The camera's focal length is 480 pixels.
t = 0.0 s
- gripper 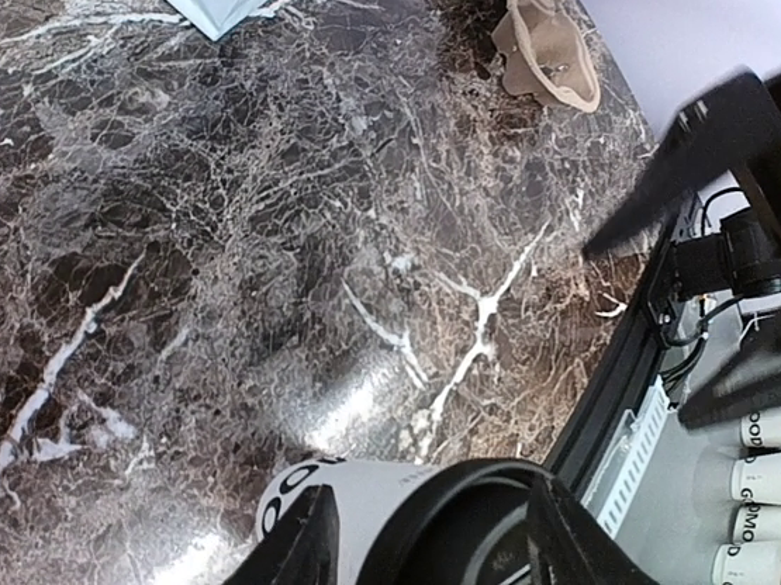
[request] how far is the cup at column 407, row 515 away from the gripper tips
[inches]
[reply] approx. 0.9 inches
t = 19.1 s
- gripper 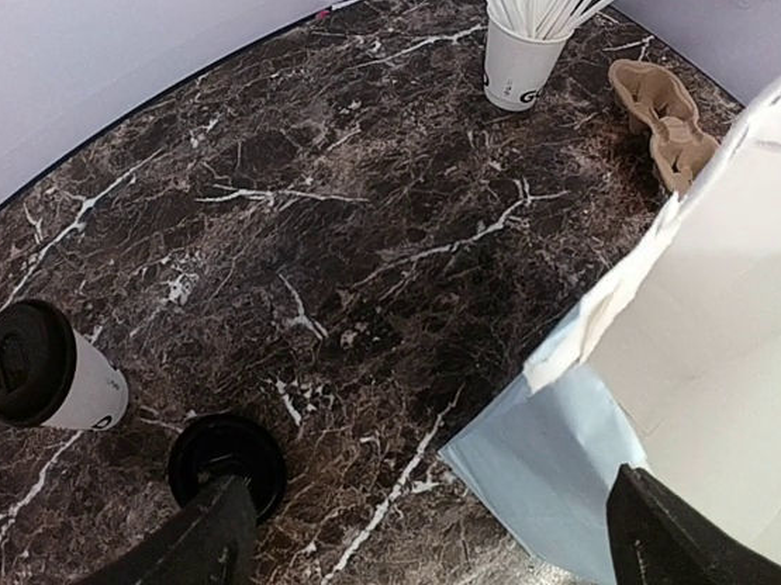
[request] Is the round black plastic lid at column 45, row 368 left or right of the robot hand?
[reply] left
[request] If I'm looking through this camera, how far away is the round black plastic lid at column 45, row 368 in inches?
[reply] approx. 9.0 inches
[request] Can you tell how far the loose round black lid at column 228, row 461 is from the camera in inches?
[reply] approx. 12.5 inches
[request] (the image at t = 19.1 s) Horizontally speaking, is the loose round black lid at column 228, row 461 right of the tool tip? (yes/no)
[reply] no
